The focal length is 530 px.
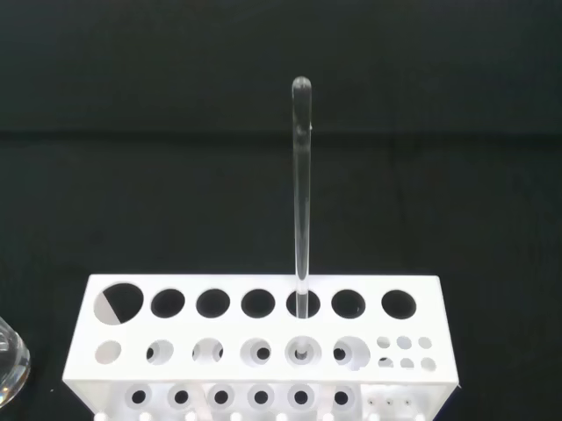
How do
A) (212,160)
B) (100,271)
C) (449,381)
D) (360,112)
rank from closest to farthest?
(449,381) < (100,271) < (212,160) < (360,112)

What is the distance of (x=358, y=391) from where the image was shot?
376 millimetres

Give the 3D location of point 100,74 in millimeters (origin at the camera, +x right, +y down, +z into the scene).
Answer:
(-206, -155, 609)

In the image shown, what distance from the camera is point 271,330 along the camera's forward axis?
32.7 centimetres

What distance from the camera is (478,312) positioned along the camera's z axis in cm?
42.7

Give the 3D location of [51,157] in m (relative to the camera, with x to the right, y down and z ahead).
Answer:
(-0.228, -0.053, 0.532)

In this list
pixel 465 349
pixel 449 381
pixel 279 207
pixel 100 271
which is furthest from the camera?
pixel 279 207

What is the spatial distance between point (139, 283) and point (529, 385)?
0.29 meters

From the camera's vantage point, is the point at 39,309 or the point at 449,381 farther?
the point at 39,309

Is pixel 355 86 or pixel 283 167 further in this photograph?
pixel 355 86

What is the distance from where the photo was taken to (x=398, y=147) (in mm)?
537

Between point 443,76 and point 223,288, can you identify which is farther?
point 443,76

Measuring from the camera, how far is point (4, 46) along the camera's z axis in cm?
64.1

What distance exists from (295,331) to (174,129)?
0.993 feet

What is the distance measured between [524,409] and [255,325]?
8.17 inches

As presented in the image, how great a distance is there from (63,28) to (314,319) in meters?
0.53

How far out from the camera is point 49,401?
38.8 cm

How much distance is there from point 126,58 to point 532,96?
0.46 metres

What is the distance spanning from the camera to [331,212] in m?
0.49

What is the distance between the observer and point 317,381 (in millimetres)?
308

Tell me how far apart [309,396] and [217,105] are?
1.063ft

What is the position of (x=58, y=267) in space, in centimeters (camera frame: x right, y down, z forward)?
(-18.9, 4.8, 45.5)

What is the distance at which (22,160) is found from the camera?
1.735 feet
